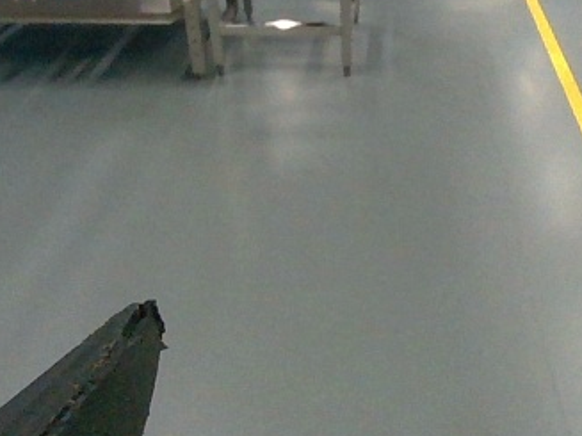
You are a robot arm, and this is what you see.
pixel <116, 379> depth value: 8.7 centimetres
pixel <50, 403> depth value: 8.1 centimetres
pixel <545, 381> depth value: 137.2 centimetres
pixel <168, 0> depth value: 234.6 centimetres
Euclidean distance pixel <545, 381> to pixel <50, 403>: 142.4 centimetres
